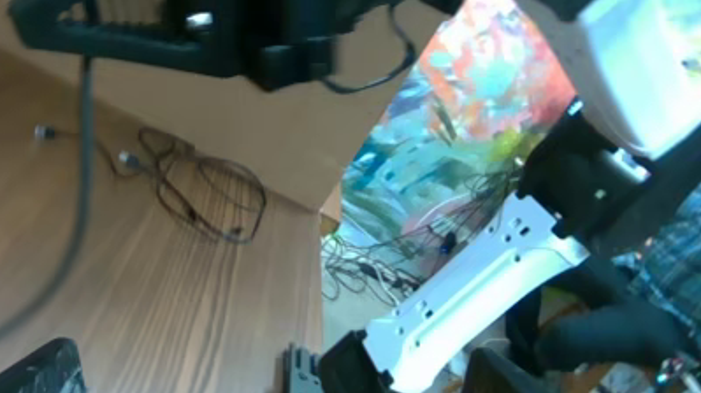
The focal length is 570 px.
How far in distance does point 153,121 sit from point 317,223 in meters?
0.346

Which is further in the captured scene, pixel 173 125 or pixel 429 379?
pixel 173 125

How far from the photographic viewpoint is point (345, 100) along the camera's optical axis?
98.0 cm

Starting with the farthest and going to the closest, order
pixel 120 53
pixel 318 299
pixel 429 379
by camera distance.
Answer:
pixel 318 299 > pixel 429 379 > pixel 120 53

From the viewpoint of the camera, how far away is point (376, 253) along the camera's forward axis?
2898 mm

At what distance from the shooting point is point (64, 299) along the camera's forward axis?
575 millimetres

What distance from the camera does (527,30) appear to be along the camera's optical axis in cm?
246.5

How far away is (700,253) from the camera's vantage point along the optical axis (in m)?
1.752

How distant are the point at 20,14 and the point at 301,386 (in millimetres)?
550

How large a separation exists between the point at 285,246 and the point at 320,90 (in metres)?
0.272

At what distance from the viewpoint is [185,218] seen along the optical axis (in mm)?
819

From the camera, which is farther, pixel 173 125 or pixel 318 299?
pixel 173 125

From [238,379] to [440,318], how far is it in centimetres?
26.5

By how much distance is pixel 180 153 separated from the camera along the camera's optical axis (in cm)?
95.8

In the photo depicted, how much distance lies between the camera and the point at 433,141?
2674 mm

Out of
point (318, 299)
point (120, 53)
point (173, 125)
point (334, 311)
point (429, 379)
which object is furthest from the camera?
point (334, 311)

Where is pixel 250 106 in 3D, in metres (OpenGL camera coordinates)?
(-0.175, 0.158, -0.974)

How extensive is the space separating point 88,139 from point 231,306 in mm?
351

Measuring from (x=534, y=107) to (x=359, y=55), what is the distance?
1870 mm

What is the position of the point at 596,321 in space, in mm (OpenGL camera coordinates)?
(714, -366, -1784)

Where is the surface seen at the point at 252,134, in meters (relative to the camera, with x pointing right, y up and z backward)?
(-0.177, 0.111, -0.999)

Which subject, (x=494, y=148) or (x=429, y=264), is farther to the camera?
(x=429, y=264)

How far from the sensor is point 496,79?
2554mm
